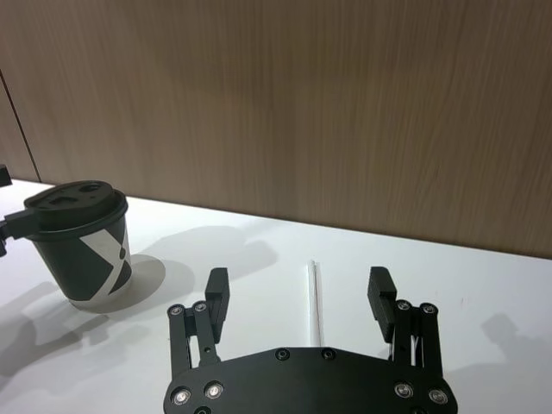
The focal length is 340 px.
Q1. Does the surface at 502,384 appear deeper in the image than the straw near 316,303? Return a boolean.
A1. False

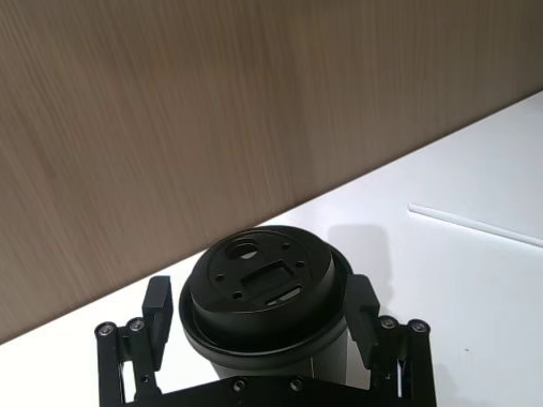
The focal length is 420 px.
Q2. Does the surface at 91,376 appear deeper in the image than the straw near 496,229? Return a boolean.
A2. False

